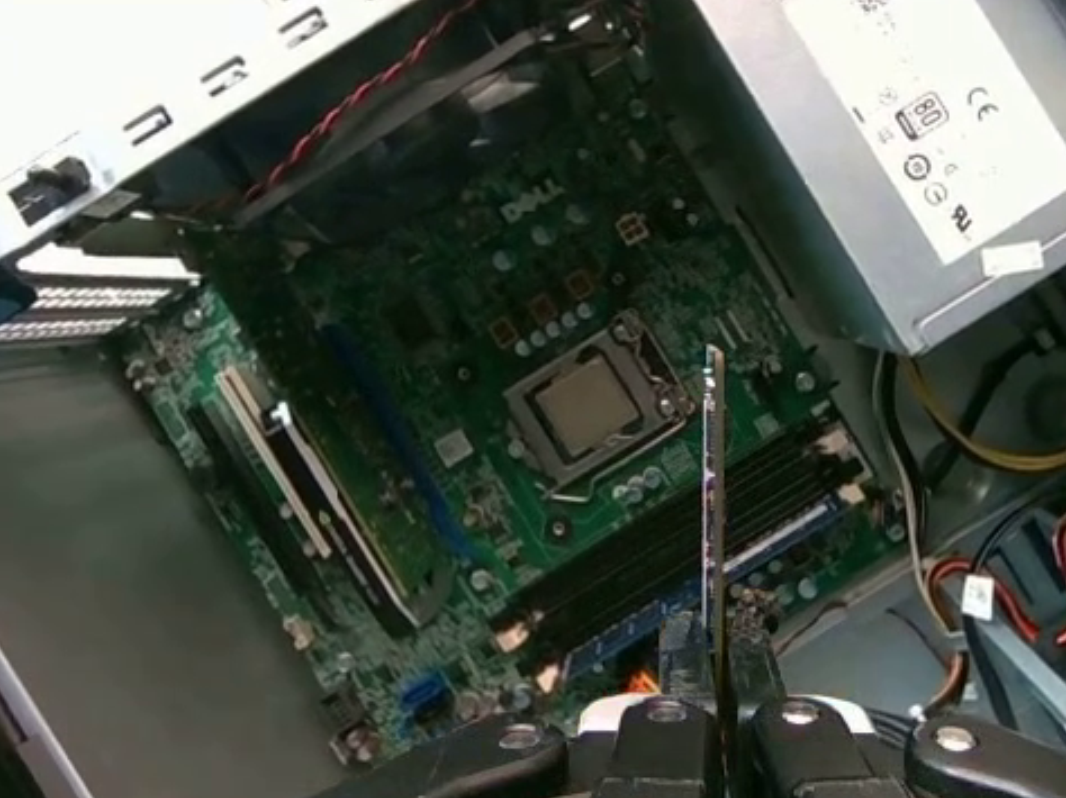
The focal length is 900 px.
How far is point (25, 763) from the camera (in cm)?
21.6
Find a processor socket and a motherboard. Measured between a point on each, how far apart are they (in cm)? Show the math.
Processor socket: pixel (608, 399), depth ≈ 36.1 cm
Motherboard: pixel (432, 416), depth ≈ 36.8 cm
Gap across the image ≈ 7.3 cm
Depth gap = 36.8 - 36.1 = 0.7 cm
Distance = sqrt(gap across the image^2 + depth gap^2) = sqrt(7.3^2 + 0.7^2) = 7.3 cm
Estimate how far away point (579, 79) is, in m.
0.336
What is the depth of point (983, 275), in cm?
22.5
